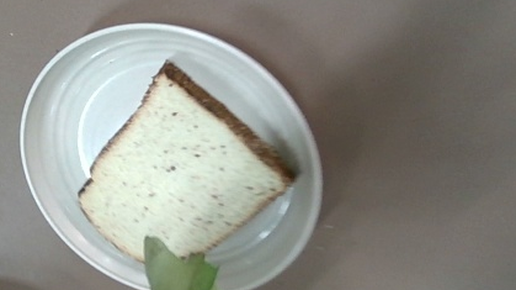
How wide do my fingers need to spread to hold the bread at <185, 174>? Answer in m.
Approximately 0.101 meters.
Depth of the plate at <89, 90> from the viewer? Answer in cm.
Somewhere near 30.9 centimeters.
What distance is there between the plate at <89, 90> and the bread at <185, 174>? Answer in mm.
Estimated: 83 millimeters.
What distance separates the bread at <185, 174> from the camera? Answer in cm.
The camera is 31.4 centimeters from the bread at <185, 174>.
